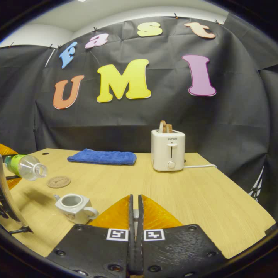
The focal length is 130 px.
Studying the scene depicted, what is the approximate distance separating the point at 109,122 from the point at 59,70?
2.809 ft

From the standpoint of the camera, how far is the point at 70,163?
1.763 feet

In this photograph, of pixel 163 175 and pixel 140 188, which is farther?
pixel 163 175

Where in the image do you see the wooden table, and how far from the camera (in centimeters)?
[206, 200], 24.9 centimeters

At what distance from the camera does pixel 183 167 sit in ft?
1.55

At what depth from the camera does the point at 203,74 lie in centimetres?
52.0

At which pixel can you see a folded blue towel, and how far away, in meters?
[101,157], 0.595 meters

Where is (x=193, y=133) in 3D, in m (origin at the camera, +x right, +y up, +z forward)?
(0.304, 0.040, 0.643)

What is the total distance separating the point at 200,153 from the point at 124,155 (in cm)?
44.0

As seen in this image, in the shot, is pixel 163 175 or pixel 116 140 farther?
pixel 116 140

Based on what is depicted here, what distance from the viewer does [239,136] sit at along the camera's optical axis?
53.0cm

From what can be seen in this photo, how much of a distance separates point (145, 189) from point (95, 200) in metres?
0.15

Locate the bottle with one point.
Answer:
[25,167]

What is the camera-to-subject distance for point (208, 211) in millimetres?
203

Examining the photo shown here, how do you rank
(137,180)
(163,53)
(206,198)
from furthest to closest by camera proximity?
(163,53) → (137,180) → (206,198)

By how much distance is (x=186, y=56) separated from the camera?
522 millimetres

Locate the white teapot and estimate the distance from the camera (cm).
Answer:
(74,206), 16.7 cm

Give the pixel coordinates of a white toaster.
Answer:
[167,150]

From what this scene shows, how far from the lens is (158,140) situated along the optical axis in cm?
45.8

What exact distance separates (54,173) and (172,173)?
0.50m

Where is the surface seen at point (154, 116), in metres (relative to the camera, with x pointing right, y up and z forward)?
(0.084, 0.142, 0.666)

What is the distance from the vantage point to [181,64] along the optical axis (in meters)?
0.56
